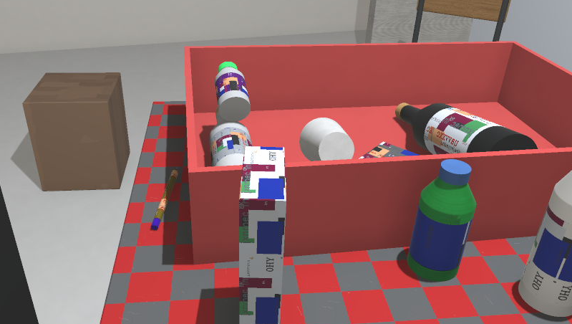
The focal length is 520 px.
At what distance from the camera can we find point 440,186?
0.529 metres

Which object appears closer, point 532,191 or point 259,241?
point 259,241

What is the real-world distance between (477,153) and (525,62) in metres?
0.436

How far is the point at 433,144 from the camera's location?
74.3 centimetres

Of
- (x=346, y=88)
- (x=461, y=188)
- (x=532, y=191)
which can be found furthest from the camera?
(x=346, y=88)

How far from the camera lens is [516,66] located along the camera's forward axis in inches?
37.04

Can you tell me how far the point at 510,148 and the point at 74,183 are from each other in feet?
6.491

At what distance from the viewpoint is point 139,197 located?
680 millimetres

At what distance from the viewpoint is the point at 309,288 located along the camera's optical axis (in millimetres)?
549

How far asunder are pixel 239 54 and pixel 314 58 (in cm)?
13.0

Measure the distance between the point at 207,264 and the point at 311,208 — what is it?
0.435ft

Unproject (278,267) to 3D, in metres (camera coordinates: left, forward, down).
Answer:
(0.006, 0.424, 0.086)

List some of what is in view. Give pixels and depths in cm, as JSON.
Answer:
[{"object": "pen", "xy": [164, 200], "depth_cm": 66.1}, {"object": "cup", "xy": [325, 141], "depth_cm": 64.8}, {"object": "bottle", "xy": [231, 93], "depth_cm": 71.9}, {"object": "box", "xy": [261, 239], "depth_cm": 40.9}]

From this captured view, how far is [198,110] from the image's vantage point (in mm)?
903

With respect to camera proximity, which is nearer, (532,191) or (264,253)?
(264,253)

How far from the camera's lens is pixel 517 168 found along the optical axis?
586 millimetres

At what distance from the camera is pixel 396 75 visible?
3.078 feet

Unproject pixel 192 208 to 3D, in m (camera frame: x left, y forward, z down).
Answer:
(0.097, 0.534, 0.048)
